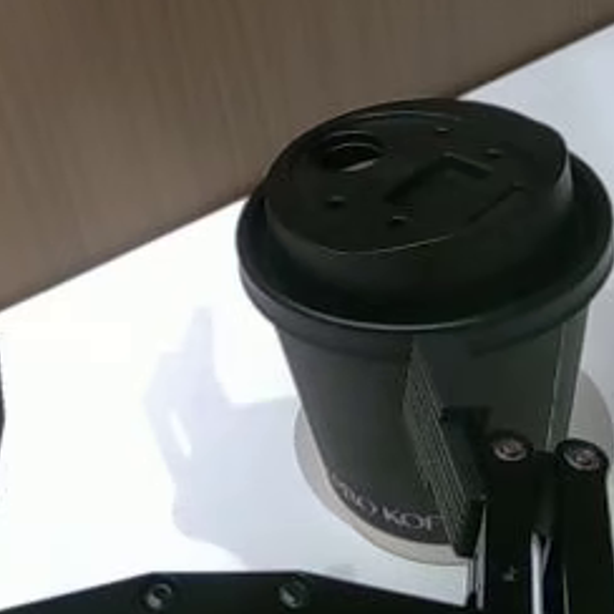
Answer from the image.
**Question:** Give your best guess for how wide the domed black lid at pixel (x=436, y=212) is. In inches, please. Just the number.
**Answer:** 3.2

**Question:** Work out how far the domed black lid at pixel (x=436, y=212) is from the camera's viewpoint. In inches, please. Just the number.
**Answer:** 8.3

